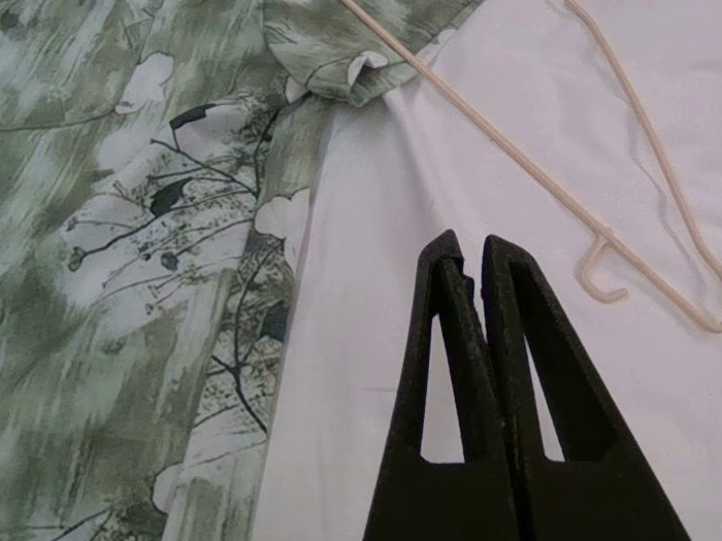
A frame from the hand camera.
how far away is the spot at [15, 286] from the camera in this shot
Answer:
The depth is 307 mm.
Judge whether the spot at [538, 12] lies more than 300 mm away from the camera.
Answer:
yes
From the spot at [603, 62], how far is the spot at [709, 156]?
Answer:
Approximately 76 mm.
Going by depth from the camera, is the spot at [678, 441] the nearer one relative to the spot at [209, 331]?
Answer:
yes
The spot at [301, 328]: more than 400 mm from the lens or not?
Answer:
no
